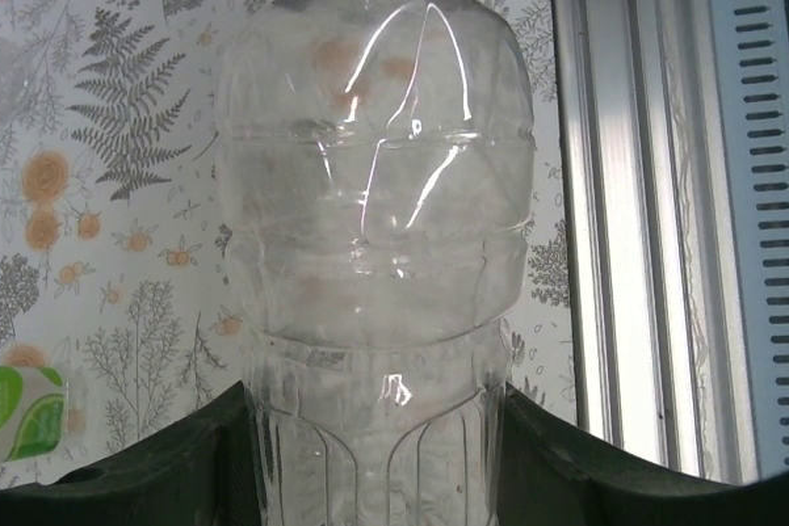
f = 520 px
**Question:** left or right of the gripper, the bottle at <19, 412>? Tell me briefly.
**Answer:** Left, as far as I can tell.

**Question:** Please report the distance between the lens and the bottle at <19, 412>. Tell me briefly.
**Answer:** Looks like 29.7 cm.

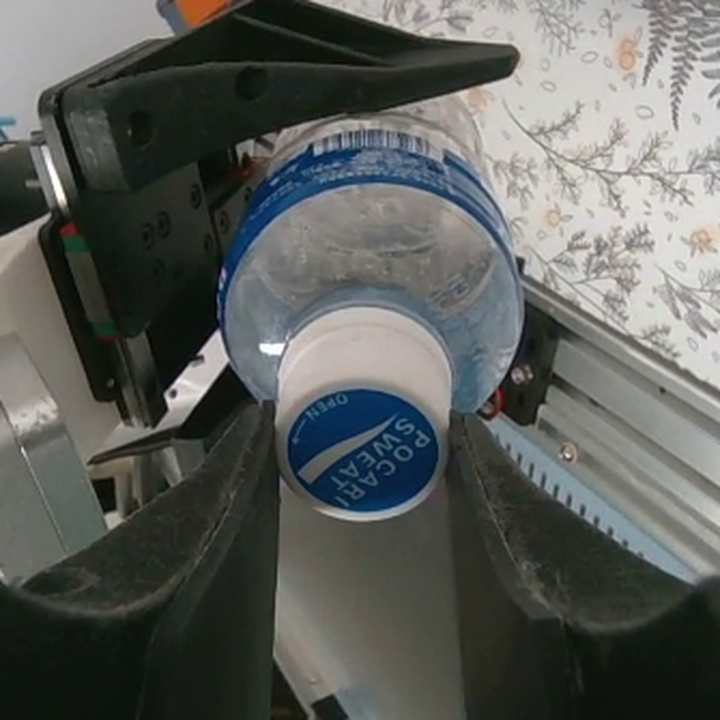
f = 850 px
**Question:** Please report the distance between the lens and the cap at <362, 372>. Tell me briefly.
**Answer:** Looks like 13.3 cm.

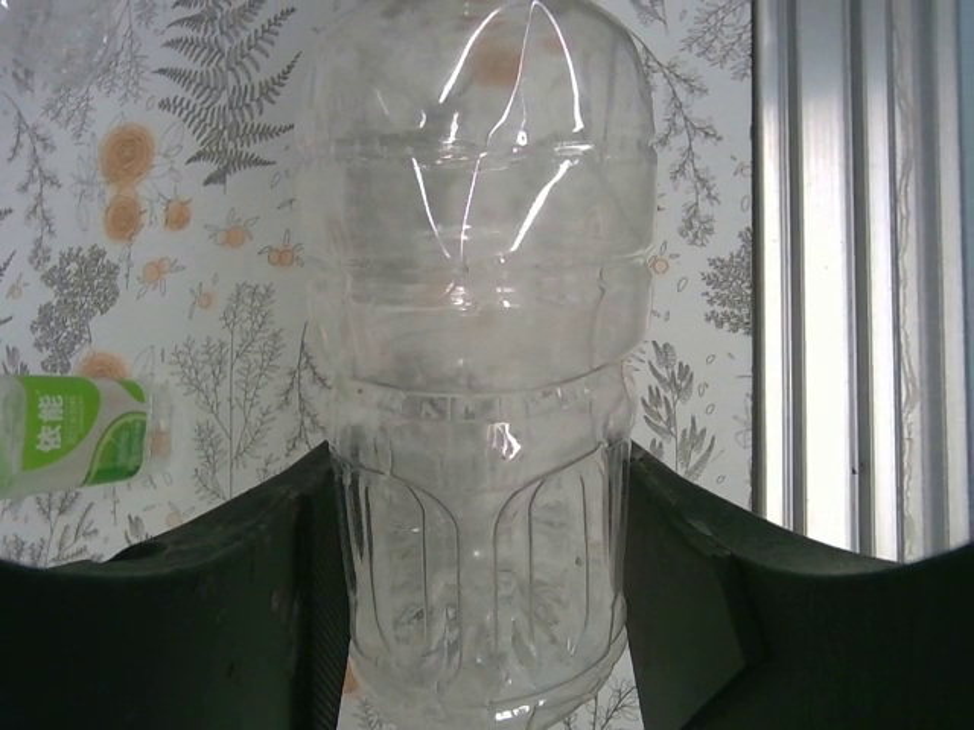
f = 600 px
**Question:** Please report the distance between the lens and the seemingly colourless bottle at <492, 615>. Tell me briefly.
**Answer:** Looks like 9.9 cm.

